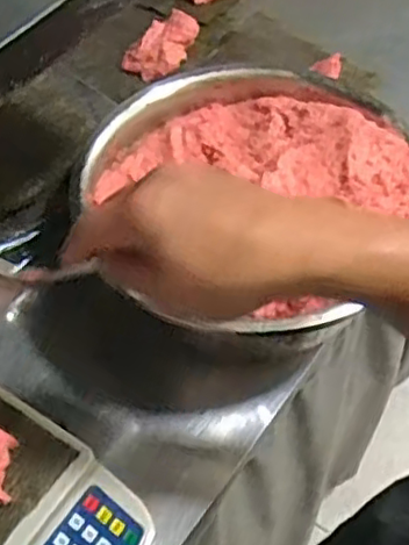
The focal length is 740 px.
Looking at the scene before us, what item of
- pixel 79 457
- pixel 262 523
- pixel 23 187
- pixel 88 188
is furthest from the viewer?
pixel 262 523

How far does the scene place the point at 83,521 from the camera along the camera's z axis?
0.518m

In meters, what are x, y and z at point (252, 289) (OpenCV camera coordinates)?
(0.025, 0.009, 0.382)

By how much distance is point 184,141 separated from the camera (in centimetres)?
66.6

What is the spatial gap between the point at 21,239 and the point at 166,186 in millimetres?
318

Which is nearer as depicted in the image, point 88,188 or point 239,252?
point 239,252

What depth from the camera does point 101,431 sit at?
61.6 cm

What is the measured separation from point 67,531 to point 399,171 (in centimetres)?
37.5

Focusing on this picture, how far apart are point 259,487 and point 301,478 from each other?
0.464 feet

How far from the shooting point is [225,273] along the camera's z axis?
0.380 m

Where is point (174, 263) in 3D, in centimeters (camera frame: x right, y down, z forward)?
(-1.6, -0.5, 38.3)

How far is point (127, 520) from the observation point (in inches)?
20.89

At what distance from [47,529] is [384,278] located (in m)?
0.292

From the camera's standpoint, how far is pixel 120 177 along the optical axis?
64.1cm

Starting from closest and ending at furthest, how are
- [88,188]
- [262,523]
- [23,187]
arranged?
[88,188], [23,187], [262,523]

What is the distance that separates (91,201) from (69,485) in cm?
22.4

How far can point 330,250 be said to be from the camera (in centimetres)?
38.2

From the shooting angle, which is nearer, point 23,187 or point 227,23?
point 23,187

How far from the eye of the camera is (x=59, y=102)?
0.752 m

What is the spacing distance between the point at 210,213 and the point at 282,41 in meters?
0.550

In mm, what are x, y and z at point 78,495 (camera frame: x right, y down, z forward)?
(-89, 157, 518)

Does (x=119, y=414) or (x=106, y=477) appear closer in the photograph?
(x=106, y=477)

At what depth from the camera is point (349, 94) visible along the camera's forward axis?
25.93 inches
